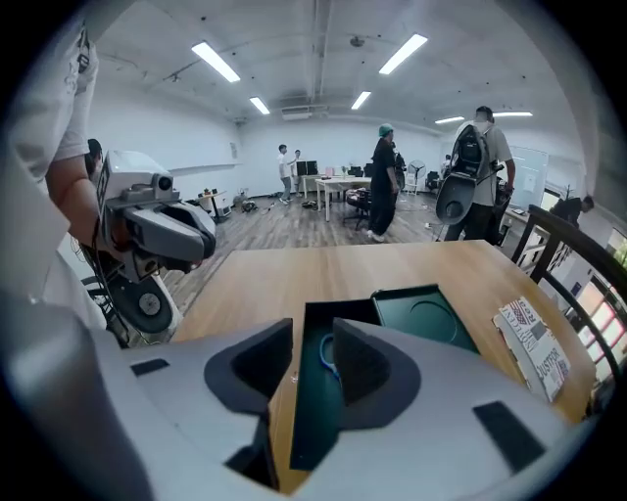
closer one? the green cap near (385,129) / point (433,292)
point (433,292)
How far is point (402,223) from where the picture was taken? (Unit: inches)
103.0 inches
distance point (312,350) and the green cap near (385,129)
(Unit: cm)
223.6 centimetres
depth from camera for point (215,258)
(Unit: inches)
75.4 inches
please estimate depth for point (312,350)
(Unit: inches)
9.0 inches
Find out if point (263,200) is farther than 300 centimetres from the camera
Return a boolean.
true
